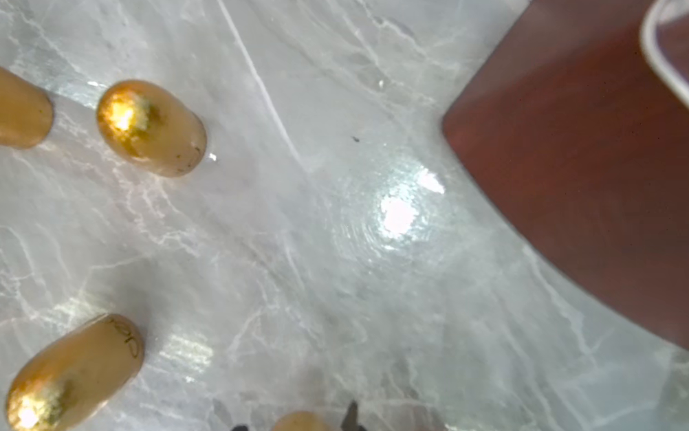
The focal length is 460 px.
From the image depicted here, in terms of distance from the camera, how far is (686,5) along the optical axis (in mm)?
67

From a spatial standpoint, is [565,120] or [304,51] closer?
[565,120]

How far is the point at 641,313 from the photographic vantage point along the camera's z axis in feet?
0.42

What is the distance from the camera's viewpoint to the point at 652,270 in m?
0.11

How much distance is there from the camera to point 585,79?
81 mm

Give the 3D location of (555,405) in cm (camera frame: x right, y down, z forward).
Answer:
(5.6, 4.8, 13.5)

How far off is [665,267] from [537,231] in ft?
0.10

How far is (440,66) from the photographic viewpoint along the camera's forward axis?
13.4cm

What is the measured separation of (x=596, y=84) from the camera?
80 mm

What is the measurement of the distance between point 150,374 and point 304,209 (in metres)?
0.06

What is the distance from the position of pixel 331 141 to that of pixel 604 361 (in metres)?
0.09

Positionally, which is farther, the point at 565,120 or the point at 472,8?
the point at 472,8

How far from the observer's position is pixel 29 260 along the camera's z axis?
0.12 meters

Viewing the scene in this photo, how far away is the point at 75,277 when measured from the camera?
0.409 ft

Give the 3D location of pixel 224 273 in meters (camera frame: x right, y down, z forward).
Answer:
(-0.034, 0.015, 0.128)

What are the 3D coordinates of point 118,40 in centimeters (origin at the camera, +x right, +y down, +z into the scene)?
(-6.6, -4.7, 12.6)

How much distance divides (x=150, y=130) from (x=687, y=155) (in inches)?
3.75

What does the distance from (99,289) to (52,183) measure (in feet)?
0.10

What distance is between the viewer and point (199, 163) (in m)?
0.13

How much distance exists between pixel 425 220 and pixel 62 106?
0.11 m
